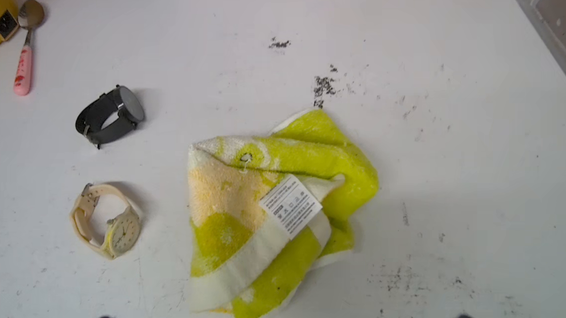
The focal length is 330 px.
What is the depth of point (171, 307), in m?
0.27
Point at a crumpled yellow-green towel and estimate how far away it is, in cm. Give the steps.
Pixel: (273, 209)
Edges: (253, 137), (297, 287)
Size in pixels = √((297 − 253)² + (287 − 137)²) = 156 px
Actual size ≈ 10.6 cm
Distance from the camera = focal length × actual size ÷ size in pixels = 330 × 10.6 ÷ 156 = 22.4 cm
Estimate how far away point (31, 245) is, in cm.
29.7
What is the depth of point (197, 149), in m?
0.21
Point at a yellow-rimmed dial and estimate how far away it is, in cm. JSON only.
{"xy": [118, 232], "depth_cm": 27.6}
